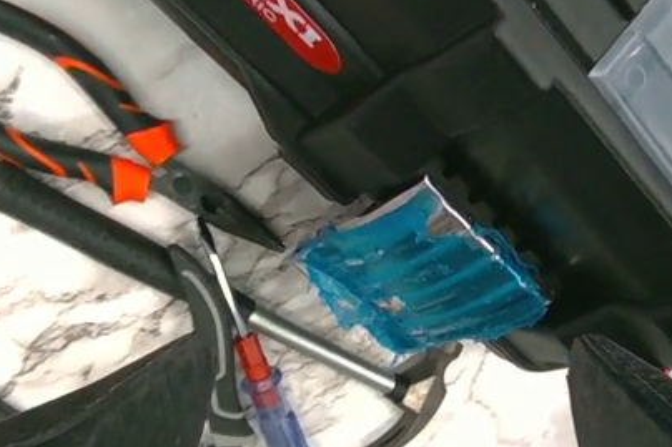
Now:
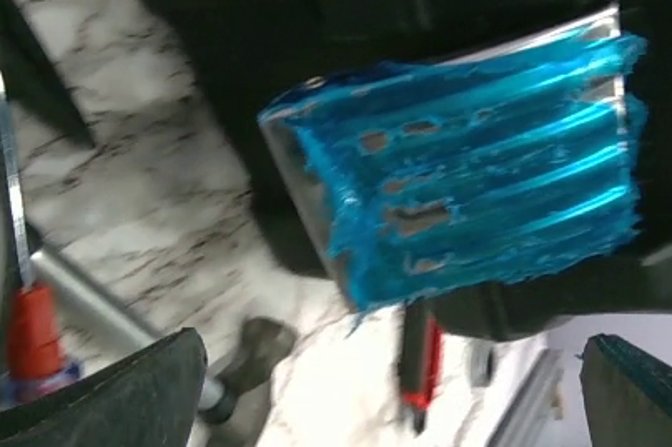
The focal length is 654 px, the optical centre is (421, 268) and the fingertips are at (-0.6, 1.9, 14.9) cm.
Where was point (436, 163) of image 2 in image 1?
[376, 278]
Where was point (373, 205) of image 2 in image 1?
[363, 299]
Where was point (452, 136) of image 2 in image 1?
[375, 263]
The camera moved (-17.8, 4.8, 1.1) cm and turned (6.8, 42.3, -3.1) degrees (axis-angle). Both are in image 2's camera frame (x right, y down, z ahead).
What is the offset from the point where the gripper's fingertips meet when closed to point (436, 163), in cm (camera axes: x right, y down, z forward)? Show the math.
In image 1: (376, 278)
Lens distortion: small
With the camera's turn undone = (376, 278) rotated by (-6.8, -42.3, 3.1) degrees = (-271, 361)
Parallax in x = -271 − 436 = -707 px
Pixels from centre = -271 − 421 = -692 px
Depth = (focal length × move right − pixels from centre × move ahead) / parallax = (654 × (-17.8) − (-692) × 1.1) / (-707) = (-11641.2 − (-761.2)) / (-707) = -10880 / (-707) = 15.4 cm
Right of the camera = (x − centre x) × depth / focal length = (436 − 421) × 15.4 / 654 = 0.4 cm
Down from the camera = (y − centre y) × depth / focal length = (163 − 268) × 15.4 / 654 = -2.5 cm
From the fingertips = (right, down, depth) − fingertips = (0.4, -2.5, 15.4) − (-0.6, 1.9, 14.9) = (1.0, -4.4, 0.5) cm
Between the fingers? no
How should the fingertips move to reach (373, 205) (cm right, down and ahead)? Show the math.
In image 1: (363, 299)
Lens distortion: small
With the camera's turn undone = (363, 299) rotated by (-6.8, -42.3, 3.1) degrees = (-303, 393)
Parallax in x = -303 − 373 = -676 px
Pixels from centre = -303 − 421 = -724 px
Depth = (focal length × move right − pixels from centre × move ahead) / parallax = (654 × (-17.8) − (-724) × 1.1) / (-676) = (-11641.2 − (-796.4)) / (-676) = -10844.8 / (-676) = 16.0 cm
Right of the camera = (x − centre x) × depth / focal length = (373 − 421) × 16.0 / 654 = -1.2 cm
Down from the camera = (y − centre y) × depth / focal length = (205 − 268) × 16.0 / 654 = -1.5 cm
From the fingertips = (right, down, depth) − fingertips = (-1.2, -1.5, 16.0) − (-0.6, 1.9, 14.9) = (-0.6, -3.4, 1.1) cm
Between the fingers? no
